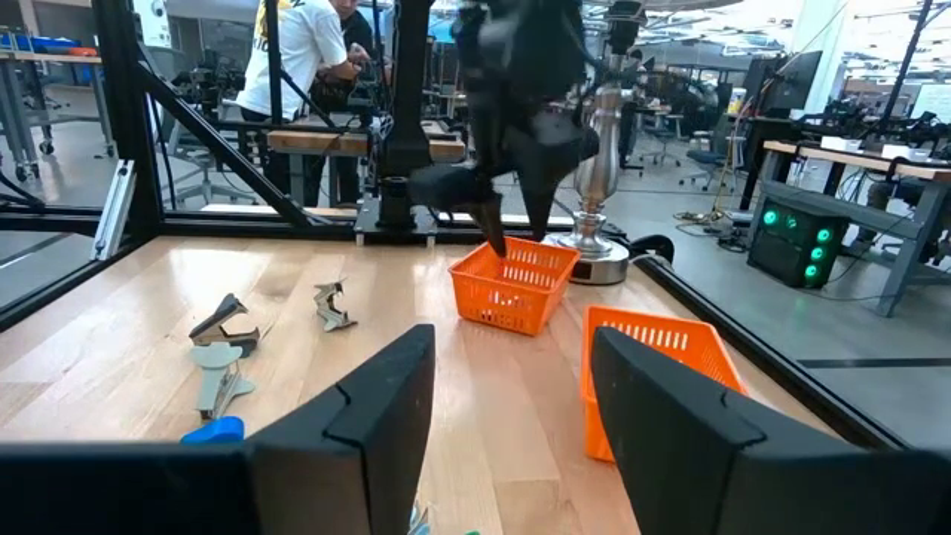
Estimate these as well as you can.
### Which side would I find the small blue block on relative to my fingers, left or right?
Hmm, left.

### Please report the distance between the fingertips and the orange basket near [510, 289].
About 0.377 m straight-line.

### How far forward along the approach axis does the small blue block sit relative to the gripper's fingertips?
Estimated 0.156 m.

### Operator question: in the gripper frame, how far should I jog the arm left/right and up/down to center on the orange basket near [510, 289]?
Move 0.025 m right and 0.136 m down.

